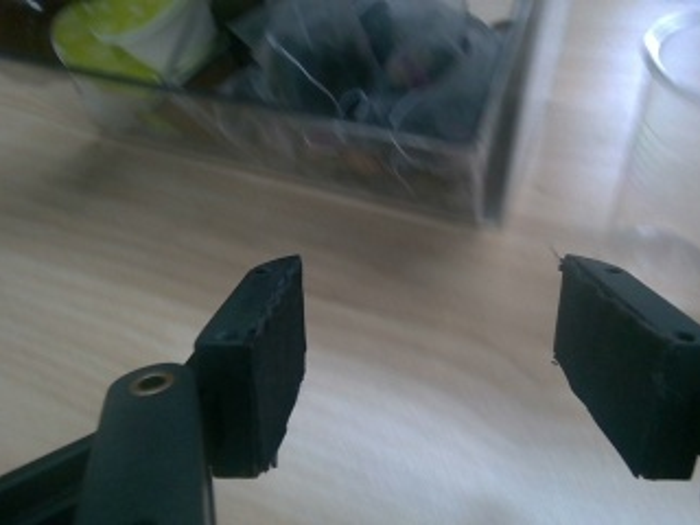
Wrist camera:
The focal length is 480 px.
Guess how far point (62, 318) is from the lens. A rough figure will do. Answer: About 0.22 metres.
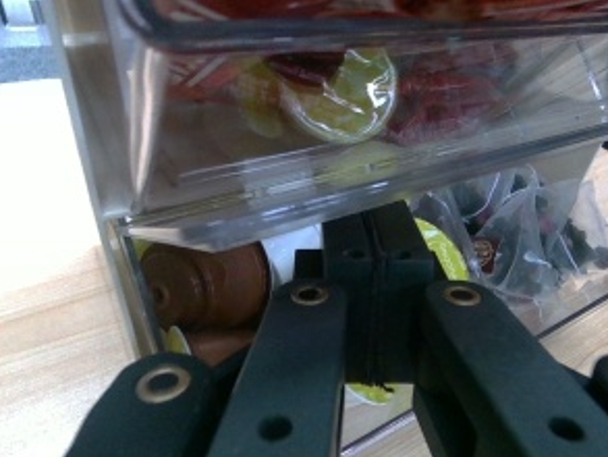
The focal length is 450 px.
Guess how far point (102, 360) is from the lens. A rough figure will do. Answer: About 0.23 metres.
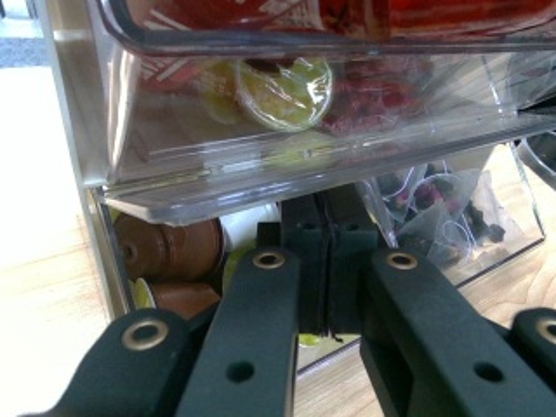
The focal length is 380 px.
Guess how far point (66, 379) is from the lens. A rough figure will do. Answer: About 0.20 metres.
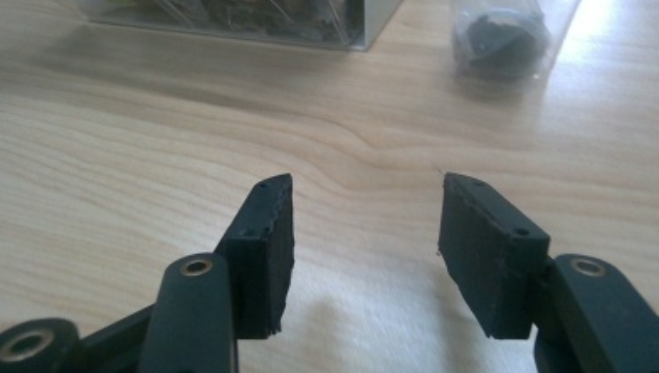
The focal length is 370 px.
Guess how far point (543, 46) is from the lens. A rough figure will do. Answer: About 0.15 metres.
